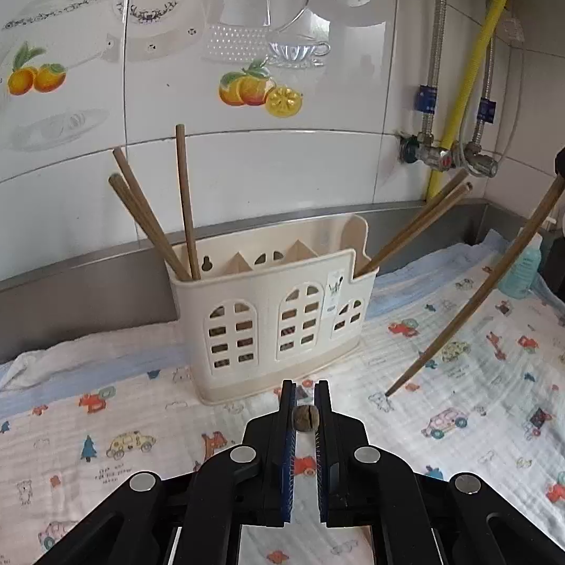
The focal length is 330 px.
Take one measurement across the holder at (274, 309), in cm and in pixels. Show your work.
Real span ≈ 15.1 cm
Opposite edges: (262, 228), (295, 378)
Apparent span = √((295 - 262)² + (378 - 228)²) = 154 px
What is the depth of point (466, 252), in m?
0.59
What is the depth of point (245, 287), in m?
0.23
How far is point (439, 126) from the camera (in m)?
0.44
